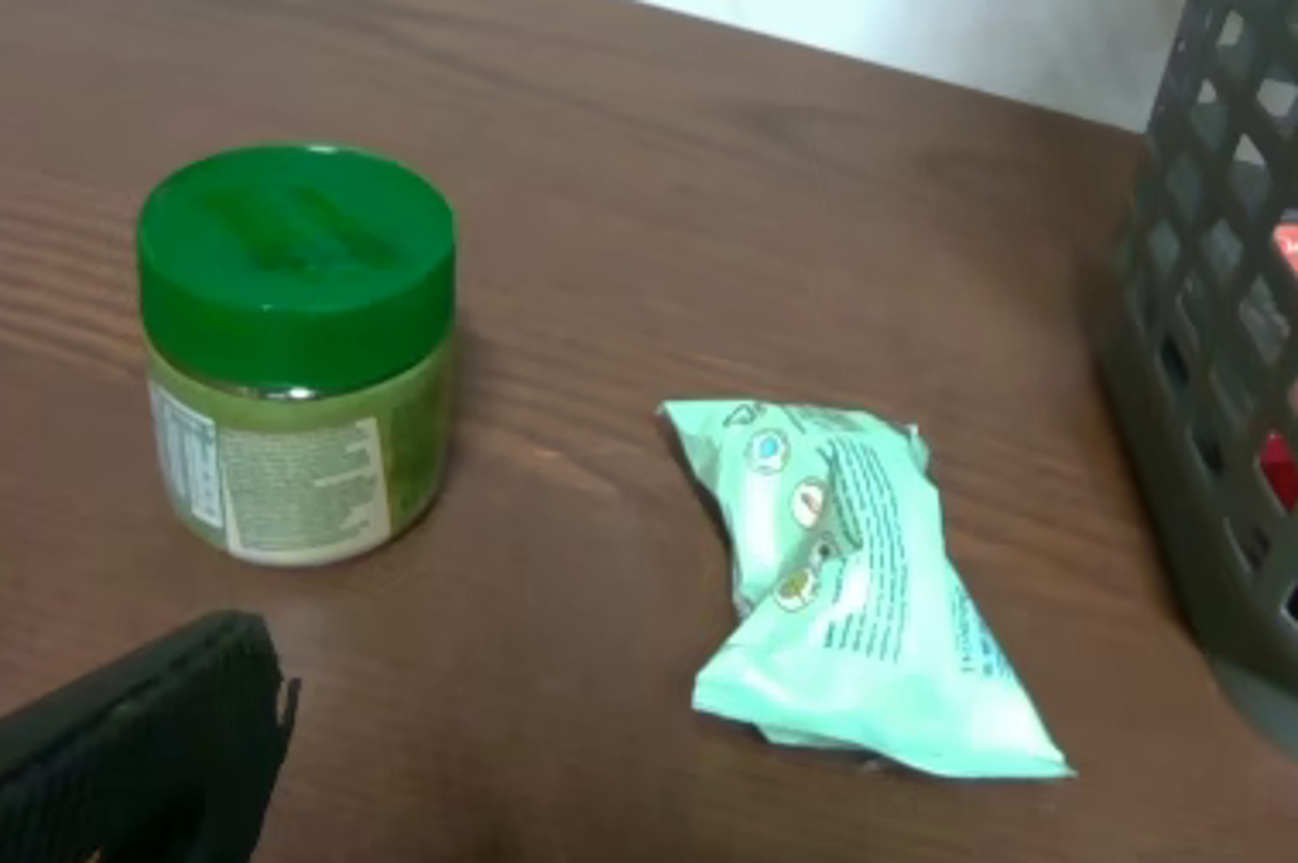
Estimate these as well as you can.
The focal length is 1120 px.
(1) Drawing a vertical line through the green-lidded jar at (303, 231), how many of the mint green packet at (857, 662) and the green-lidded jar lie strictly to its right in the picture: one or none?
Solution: one
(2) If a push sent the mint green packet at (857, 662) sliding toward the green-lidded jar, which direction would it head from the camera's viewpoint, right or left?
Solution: left
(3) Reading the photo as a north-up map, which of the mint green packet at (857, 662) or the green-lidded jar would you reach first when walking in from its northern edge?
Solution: the green-lidded jar
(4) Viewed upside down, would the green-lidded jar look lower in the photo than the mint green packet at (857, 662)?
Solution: yes
